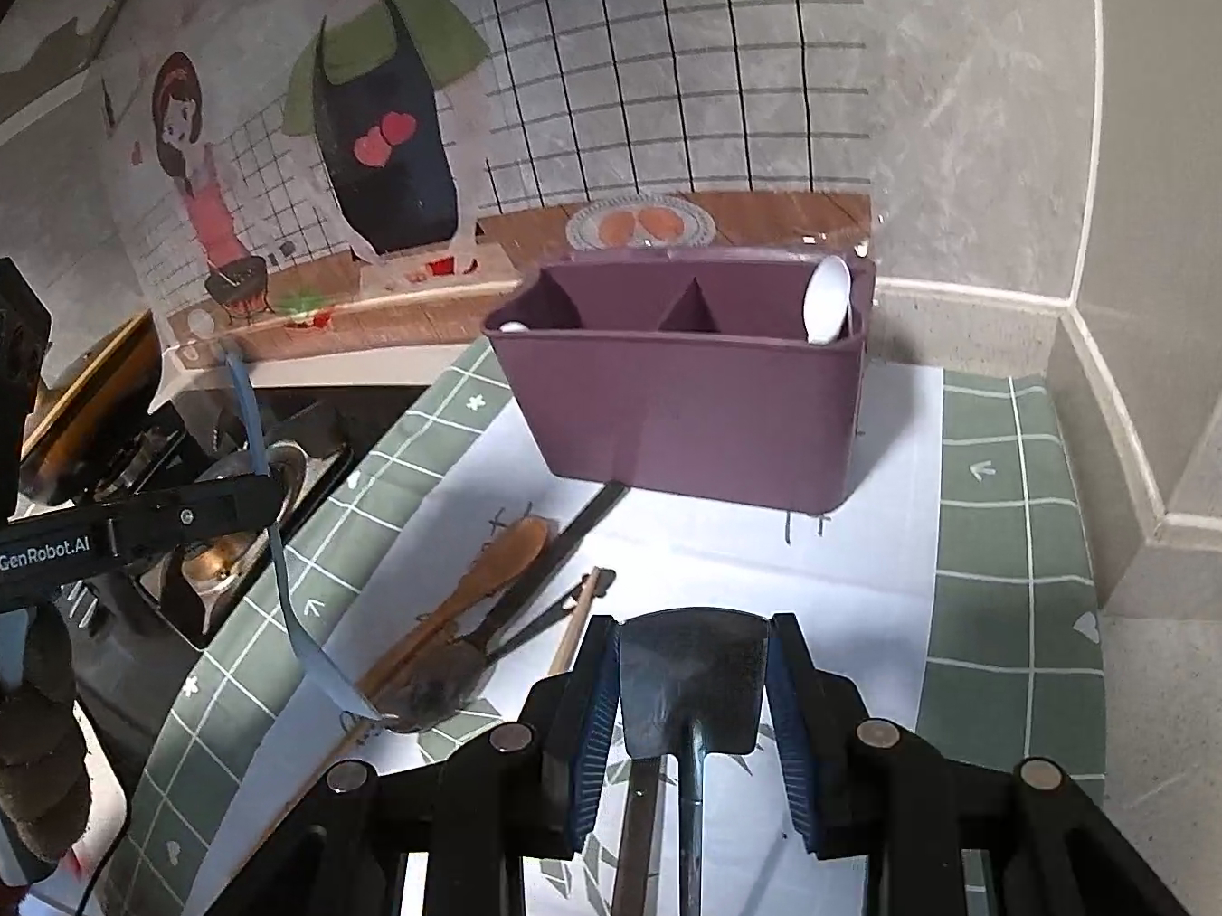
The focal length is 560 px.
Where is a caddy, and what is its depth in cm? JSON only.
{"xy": [686, 406], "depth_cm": 25.2}
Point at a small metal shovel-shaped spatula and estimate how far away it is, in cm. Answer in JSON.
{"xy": [696, 677], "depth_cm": 11.8}
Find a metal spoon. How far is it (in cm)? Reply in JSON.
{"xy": [623, 894], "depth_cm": 16.3}
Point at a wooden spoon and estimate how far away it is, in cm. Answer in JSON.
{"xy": [487, 578], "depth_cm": 27.5}
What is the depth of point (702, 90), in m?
0.29
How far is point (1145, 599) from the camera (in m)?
0.20
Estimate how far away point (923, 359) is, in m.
0.36
